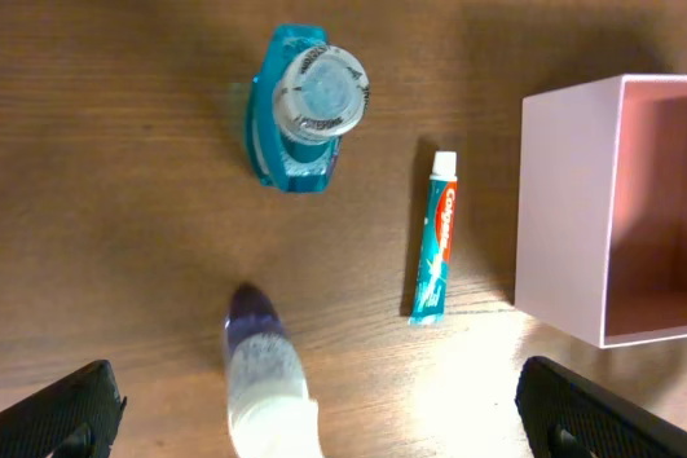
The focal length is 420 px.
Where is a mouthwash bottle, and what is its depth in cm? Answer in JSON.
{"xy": [272, 406], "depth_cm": 21.7}
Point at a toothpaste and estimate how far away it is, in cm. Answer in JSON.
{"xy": [435, 246], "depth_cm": 34.1}
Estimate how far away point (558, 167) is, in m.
0.326
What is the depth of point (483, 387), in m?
0.393
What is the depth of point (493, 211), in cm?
37.0
